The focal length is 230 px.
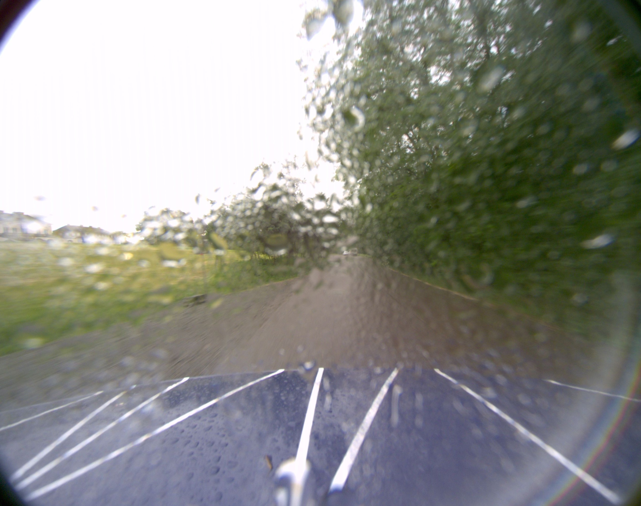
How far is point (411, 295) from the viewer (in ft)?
27.8

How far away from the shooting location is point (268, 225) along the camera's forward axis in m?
18.1

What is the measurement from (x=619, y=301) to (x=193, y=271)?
1861 cm

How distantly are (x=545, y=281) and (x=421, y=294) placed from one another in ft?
14.1

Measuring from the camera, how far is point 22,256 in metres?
20.4

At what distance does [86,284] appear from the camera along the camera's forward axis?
34.6 feet

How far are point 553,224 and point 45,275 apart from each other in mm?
20963

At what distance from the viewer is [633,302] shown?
118 inches

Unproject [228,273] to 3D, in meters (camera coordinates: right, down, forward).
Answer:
(-5.57, 1.07, 13.39)

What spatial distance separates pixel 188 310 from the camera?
23.0ft

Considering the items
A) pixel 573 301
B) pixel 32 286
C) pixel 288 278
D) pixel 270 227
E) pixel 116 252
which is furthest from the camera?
pixel 116 252

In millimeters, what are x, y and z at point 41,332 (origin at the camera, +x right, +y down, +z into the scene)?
(-6392, 1763, 5140)

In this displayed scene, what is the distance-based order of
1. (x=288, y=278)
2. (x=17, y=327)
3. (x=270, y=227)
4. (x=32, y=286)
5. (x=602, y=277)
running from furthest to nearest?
(x=270, y=227), (x=288, y=278), (x=32, y=286), (x=17, y=327), (x=602, y=277)

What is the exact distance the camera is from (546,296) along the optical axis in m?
4.19

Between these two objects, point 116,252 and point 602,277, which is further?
point 116,252

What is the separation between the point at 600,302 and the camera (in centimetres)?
342

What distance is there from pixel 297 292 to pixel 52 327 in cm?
689

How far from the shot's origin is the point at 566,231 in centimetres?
357

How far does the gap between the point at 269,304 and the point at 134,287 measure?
25.7ft

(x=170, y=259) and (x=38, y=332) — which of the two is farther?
(x=170, y=259)

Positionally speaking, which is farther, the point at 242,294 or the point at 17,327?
the point at 242,294

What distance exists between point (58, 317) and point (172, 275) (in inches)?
345

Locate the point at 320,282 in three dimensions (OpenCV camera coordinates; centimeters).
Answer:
(-8, 148, 1229)
